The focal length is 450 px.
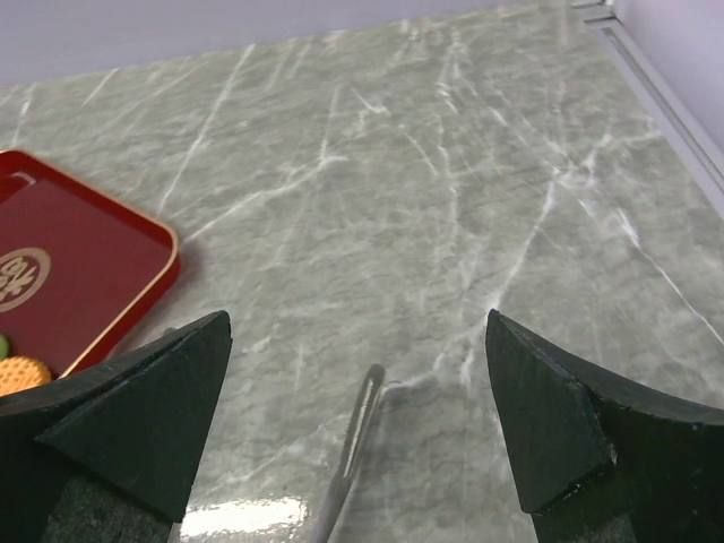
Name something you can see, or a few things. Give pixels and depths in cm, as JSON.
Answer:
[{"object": "orange cookie", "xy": [18, 372], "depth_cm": 26.1}]

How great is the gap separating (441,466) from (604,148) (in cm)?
25.4

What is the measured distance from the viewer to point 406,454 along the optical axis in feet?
0.737

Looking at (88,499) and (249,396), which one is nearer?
(88,499)

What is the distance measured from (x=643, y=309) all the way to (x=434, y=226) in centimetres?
13.4

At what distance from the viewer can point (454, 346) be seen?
9.99 inches

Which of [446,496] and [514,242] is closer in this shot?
[446,496]

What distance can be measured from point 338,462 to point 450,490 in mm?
57

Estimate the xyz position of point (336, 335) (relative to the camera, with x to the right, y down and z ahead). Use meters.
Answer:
(-0.020, 0.039, 0.266)

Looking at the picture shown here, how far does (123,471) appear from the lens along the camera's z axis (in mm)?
88

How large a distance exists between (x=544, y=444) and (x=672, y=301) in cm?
20.7

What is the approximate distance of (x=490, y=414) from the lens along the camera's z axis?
0.231 m

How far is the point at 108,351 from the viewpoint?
26.9 cm

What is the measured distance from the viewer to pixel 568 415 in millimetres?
85

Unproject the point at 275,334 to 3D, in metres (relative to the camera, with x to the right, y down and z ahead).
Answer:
(-0.058, 0.040, 0.271)

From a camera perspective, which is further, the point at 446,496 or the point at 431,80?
the point at 431,80

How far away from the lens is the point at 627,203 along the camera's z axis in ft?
0.969

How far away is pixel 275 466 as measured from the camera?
0.751 ft
